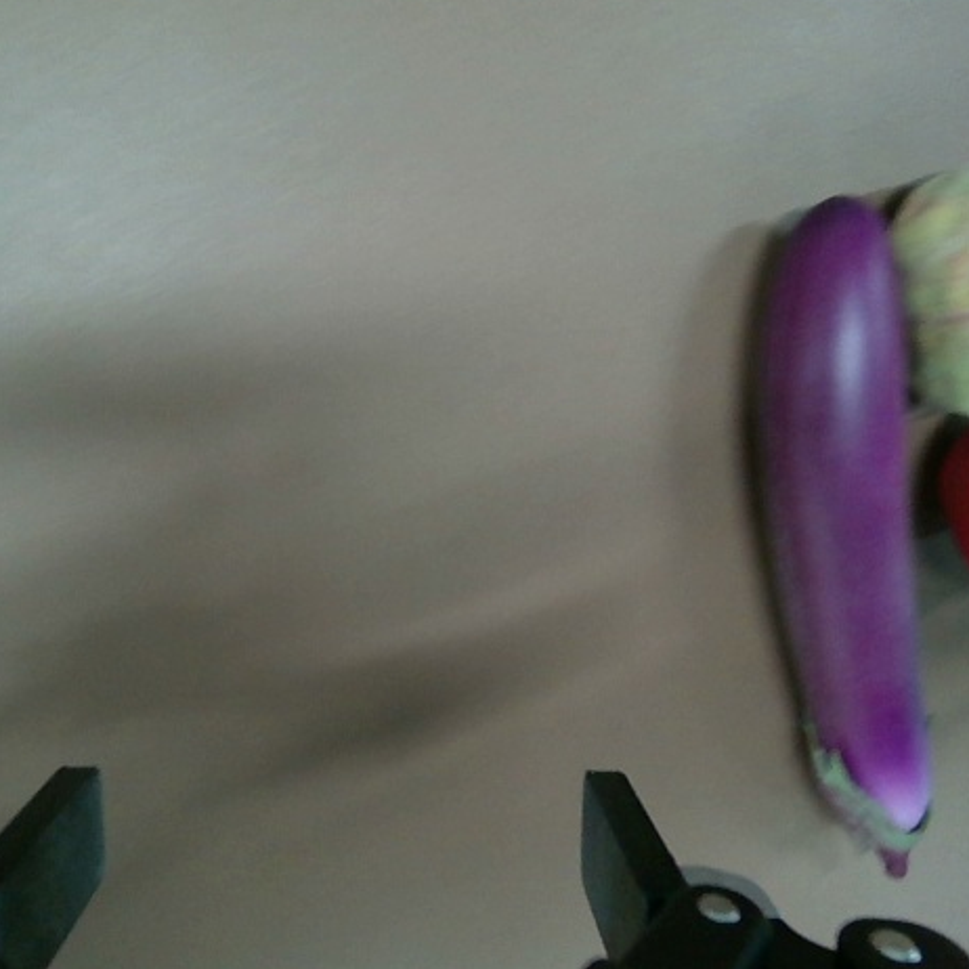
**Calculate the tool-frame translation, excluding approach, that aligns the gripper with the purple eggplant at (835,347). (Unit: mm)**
right 133 millimeters / up 94 millimeters

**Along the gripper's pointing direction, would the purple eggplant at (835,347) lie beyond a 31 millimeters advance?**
yep

